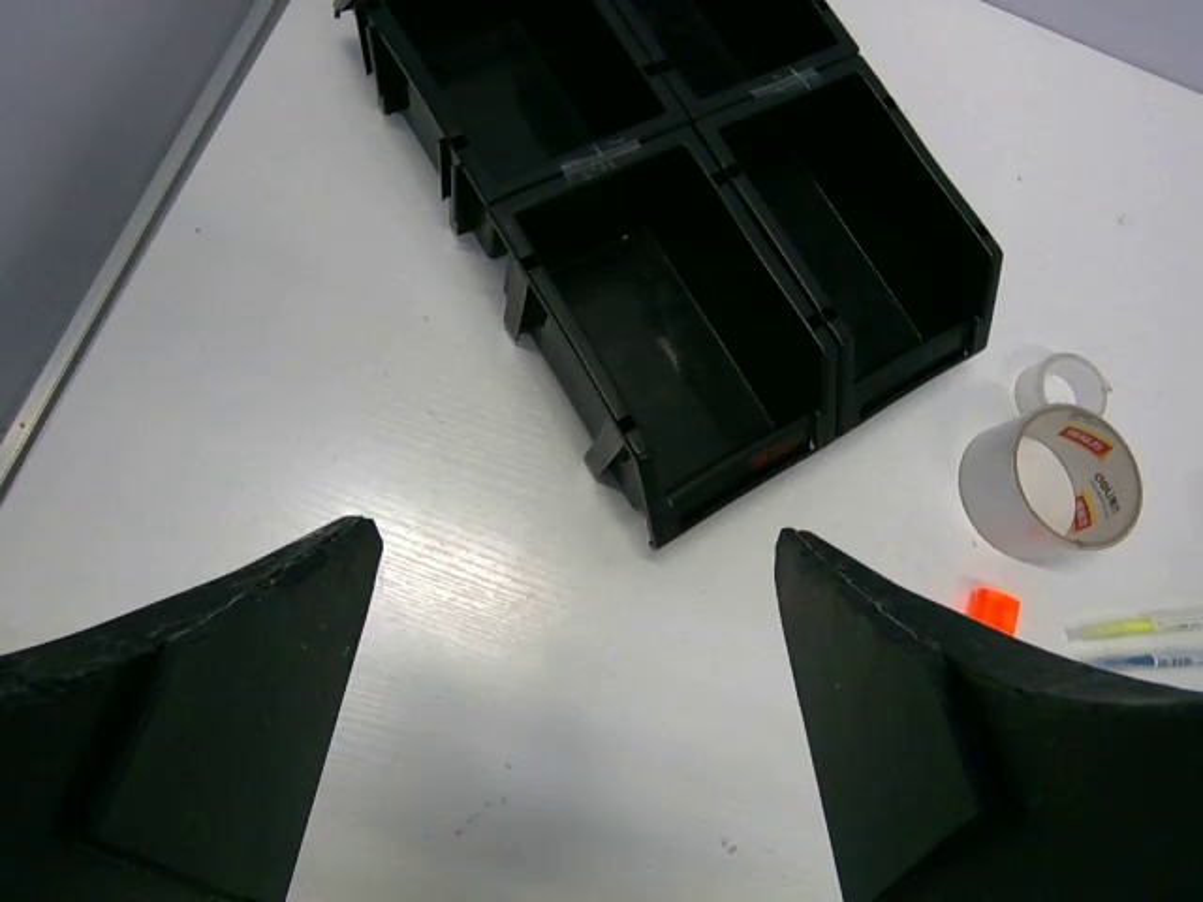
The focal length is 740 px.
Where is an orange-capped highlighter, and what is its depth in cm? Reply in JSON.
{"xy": [991, 606], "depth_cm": 41.5}
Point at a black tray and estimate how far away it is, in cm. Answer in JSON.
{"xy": [871, 226], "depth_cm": 45.6}
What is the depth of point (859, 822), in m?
0.100
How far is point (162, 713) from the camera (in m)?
0.080
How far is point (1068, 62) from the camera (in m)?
0.550
